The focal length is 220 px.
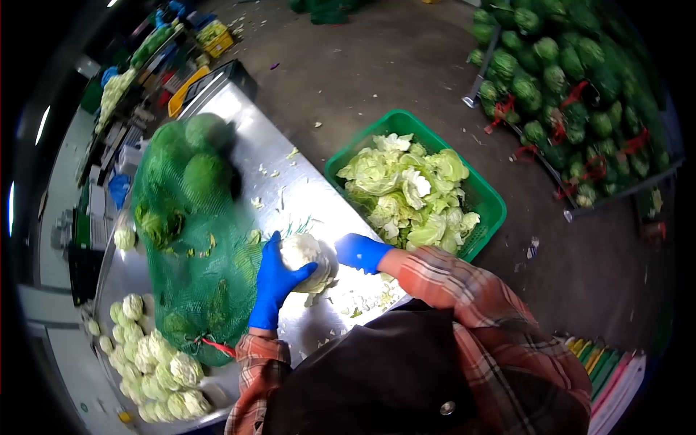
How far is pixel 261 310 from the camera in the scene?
33.8cm

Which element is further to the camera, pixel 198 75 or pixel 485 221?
pixel 198 75

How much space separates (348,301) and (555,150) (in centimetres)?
141.2

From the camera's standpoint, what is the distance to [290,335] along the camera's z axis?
485 mm

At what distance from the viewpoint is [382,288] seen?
478 millimetres

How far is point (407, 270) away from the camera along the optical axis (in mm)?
328

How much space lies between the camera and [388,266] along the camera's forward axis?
1.159 ft

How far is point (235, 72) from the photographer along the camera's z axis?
127.7cm

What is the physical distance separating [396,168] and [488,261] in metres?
0.858

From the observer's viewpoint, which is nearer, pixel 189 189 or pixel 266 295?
pixel 266 295

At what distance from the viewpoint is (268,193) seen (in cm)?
56.6

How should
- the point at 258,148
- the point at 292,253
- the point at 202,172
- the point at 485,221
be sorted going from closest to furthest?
the point at 292,253 → the point at 202,172 → the point at 258,148 → the point at 485,221

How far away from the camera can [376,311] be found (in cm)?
46.8

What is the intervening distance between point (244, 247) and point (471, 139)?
4.778 ft

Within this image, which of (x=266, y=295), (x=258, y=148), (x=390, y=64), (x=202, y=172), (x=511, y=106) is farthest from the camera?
(x=390, y=64)

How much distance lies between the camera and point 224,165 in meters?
0.548

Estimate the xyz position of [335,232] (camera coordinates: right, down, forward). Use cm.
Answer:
(-4.1, 3.4, 52.8)

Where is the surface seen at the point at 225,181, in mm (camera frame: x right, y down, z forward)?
(-343, -100, 531)

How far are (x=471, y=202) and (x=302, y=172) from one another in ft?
2.257

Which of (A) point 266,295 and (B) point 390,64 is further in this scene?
(B) point 390,64

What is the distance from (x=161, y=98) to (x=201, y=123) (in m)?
2.793

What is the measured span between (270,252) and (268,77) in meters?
1.868

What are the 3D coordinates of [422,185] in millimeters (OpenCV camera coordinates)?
(236, -108, 723)
